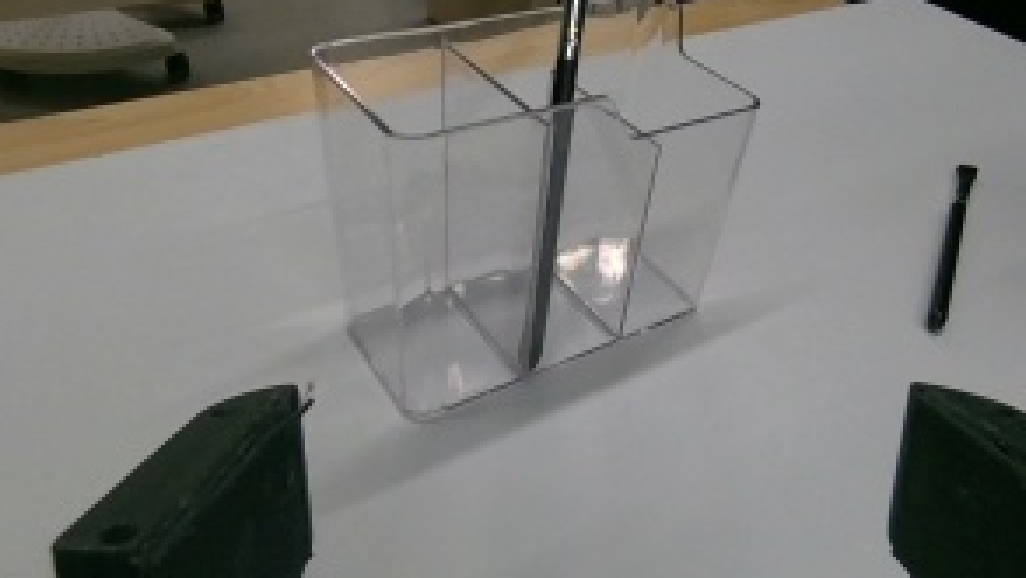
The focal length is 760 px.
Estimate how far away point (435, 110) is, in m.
0.236
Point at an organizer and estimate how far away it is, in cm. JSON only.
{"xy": [474, 187], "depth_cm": 19.7}
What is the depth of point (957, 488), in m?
0.085
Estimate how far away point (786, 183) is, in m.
0.375
